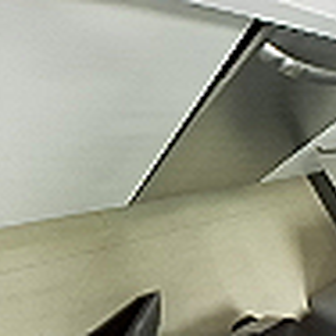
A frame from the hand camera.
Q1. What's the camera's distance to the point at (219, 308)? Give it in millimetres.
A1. 1146 mm

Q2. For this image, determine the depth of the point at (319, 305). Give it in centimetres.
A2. 123.0 cm

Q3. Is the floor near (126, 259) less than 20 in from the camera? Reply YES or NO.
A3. NO

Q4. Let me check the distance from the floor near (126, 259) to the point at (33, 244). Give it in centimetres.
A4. 28.9 cm

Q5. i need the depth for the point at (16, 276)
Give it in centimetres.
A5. 98.1 cm

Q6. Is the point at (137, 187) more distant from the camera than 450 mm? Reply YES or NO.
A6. YES

